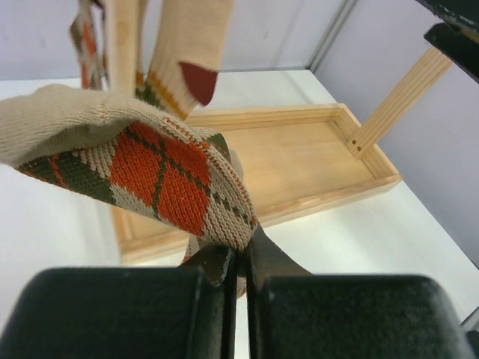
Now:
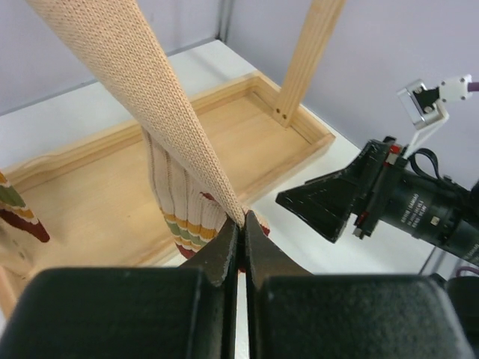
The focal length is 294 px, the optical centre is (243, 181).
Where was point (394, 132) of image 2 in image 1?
[454, 192]
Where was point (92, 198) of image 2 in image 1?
hidden
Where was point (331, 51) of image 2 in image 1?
[414, 106]
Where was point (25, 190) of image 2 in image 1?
hidden
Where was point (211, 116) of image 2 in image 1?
[294, 129]
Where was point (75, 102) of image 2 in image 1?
hidden
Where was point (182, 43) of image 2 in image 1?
[279, 64]
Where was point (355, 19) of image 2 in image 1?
[445, 83]
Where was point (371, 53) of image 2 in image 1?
[453, 116]
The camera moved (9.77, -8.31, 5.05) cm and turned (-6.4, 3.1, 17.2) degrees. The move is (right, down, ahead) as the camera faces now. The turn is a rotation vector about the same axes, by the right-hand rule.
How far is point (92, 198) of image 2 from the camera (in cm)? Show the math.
Match in image 1: hidden, so can't triangulate
Depth: about 46.2 cm
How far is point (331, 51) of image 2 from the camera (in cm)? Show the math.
Match in image 1: (414, 106)
Lens distortion: small
With the camera's turn undone = (414, 106) rotated by (6.4, -3.1, -17.2) degrees = (366, 26)
Shift in x = 366 - 331 = 35 px
Pixels from centre = 366 - 243 = 123 px
Depth = (focal length * move right - pixels from centre * move ahead) / shift = (294 * 9.77 - 123 * 5.05) / 35 = (2872.38 - 621.15) / 35 = 2251.23 / 35 = 64.3 cm
